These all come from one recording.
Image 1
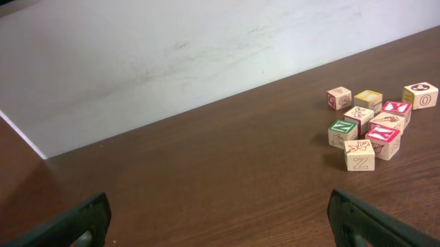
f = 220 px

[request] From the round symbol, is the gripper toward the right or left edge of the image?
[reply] left
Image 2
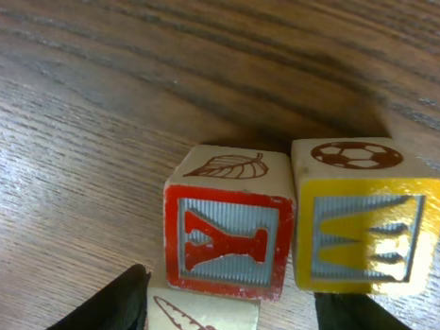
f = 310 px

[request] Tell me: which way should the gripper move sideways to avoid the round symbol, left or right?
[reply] left
